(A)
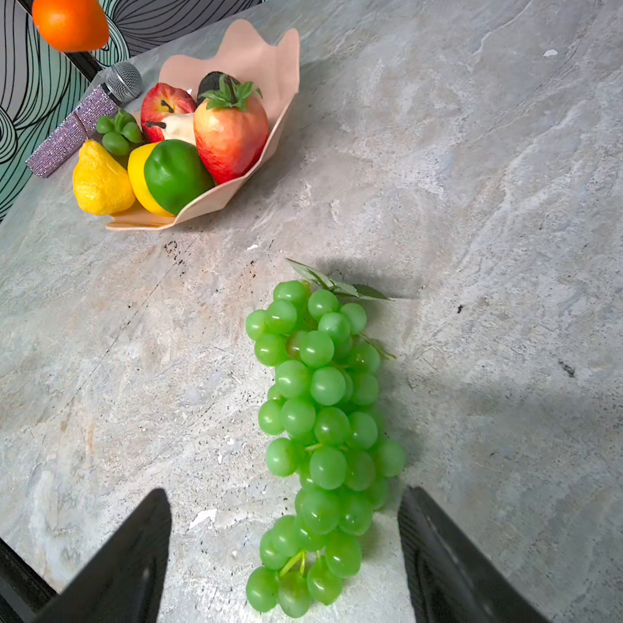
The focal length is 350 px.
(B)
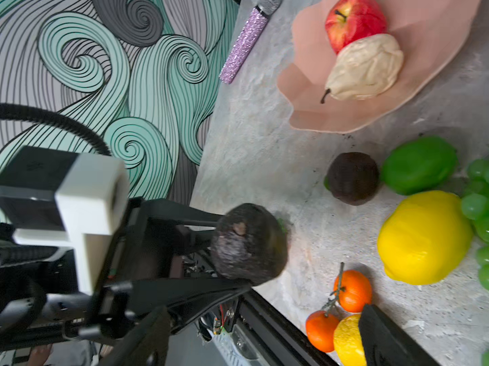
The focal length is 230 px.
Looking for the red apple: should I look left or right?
Right

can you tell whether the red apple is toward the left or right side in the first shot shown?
Left

